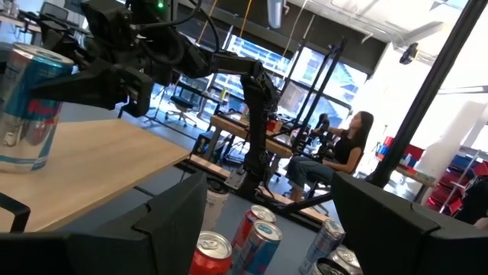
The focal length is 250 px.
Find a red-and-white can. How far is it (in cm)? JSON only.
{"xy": [258, 213], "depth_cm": 49.0}
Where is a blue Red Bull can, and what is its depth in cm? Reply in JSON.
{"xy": [36, 65], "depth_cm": 24.8}
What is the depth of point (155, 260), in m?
0.06
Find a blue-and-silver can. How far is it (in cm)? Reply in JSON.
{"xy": [329, 237], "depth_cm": 54.4}
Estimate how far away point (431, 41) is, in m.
3.92
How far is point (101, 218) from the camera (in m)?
0.48
